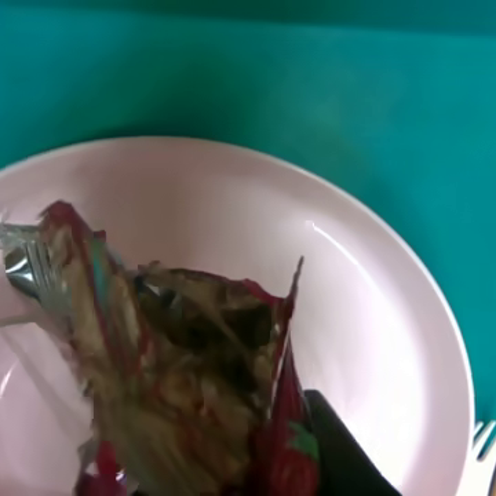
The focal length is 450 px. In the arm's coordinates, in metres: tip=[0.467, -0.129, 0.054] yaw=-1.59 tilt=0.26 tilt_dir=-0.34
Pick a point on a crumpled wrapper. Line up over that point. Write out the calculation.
Crumpled wrapper: pixel (175, 360)
Going straight down, the gripper lands at: (255, 318)
Error right in the picture: about -0.016 m
Error up in the picture: about 0.020 m (measured in the arm's xy plane; from this camera angle, the point appears below the landing spot)
Picture right, in the arm's axes = (cos(yaw), sin(yaw)) = (cos(-1.59), sin(-1.59)) = (-0.019, -1.000)
Picture up, in the arm's axes = (-sin(yaw), cos(yaw)) = (1.000, -0.019)
Move = error right * picture right + error up * picture up = -0.016 * (-0.019, -1.000) + 0.020 * (1.000, -0.019) = (0.020, 0.016) m
New position = tip + move = (0.467, -0.129) + (0.020, 0.016) = (0.487, -0.113) m
Length of the move = sqrt(0.020^2 + 0.016^2) = 0.026 m
Already lined up (within 0.02 m)? 0.026 >= 0.02, so no
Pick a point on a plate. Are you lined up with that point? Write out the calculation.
Plate: pixel (380, 317)
Going straight down, the gripper lands at: (255, 318)
Error right in the picture: about 0.038 m
Error up in the picture: about 0.005 m
Picture right, in the arm's axes = (cos(yaw), sin(yaw)) = (cos(-1.59), sin(-1.59)) = (-0.019, -1.000)
Picture up, in the arm's axes = (-sin(yaw), cos(yaw)) = (1.000, -0.019)
Move = error right * picture right + error up * picture up = 0.038 * (-0.019, -1.000) + 0.005 * (1.000, -0.019) = (0.004, -0.038) m
New position = tip + move = (0.467, -0.129) + (0.004, -0.038) = (0.471, -0.167) m
Length of the move = sqrt(0.004^2 + (-0.038)^2) = 0.038 m
Lined up (within 0.02 m)? 0.038 >= 0.02, so no
